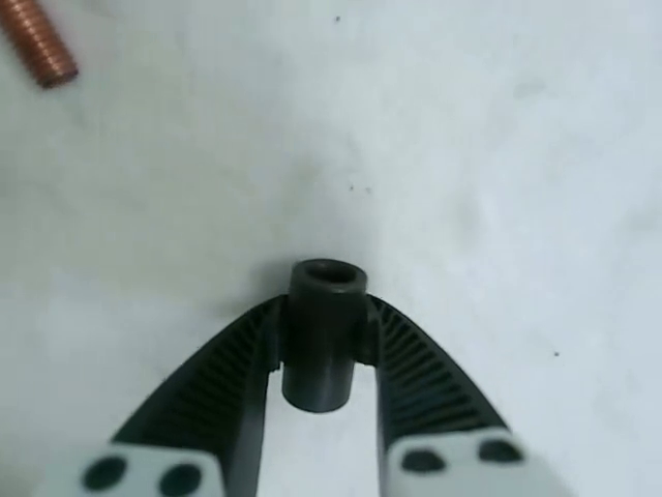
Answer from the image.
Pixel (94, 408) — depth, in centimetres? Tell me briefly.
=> Looks like 15.7 cm.
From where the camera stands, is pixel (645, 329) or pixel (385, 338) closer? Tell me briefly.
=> Pixel (385, 338).
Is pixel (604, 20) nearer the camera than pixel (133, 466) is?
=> no
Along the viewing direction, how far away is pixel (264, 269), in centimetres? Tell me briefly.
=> Roughly 14.4 cm from the viewpoint.
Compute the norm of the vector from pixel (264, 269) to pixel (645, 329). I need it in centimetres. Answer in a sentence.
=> That's roughly 13.2 cm.
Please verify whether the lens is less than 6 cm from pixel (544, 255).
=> no
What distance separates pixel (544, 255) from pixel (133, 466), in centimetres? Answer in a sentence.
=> The distance is about 12.7 cm.
